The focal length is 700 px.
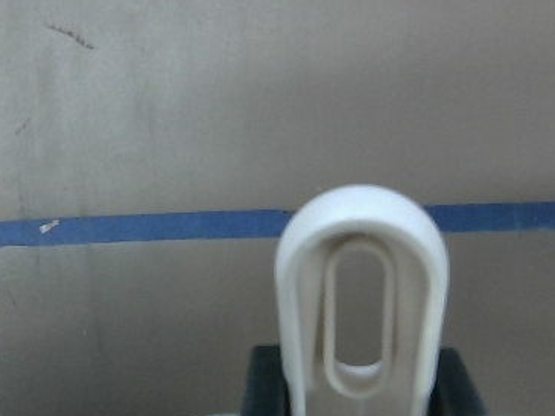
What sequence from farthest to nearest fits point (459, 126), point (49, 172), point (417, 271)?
point (49, 172)
point (459, 126)
point (417, 271)

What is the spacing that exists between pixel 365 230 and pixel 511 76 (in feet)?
0.423

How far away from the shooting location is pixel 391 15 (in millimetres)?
231

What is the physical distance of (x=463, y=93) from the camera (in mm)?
230

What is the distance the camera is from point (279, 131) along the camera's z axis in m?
0.239

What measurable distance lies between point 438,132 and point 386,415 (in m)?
0.117

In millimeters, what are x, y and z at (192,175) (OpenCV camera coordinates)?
(-29, -11, 245)

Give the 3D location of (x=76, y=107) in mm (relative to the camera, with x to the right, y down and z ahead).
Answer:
(-70, -35, 248)

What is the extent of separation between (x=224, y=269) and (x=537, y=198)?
0.109 metres

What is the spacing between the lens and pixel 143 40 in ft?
0.796

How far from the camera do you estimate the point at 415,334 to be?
0.131 meters

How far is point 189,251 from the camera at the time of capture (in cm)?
24.8

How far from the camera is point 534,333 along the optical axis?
0.770ft

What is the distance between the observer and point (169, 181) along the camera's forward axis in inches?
9.69

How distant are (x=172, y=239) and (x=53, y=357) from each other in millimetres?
64

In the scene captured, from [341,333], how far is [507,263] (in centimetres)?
6.1

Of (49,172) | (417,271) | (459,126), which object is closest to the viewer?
(417,271)

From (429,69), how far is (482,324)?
0.088m

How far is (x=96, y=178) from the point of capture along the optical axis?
250 millimetres

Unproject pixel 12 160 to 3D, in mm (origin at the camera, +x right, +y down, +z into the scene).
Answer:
(-94, -17, 253)

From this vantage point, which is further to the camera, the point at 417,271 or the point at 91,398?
the point at 91,398

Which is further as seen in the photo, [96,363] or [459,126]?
[96,363]

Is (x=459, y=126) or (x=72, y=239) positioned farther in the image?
(x=72, y=239)
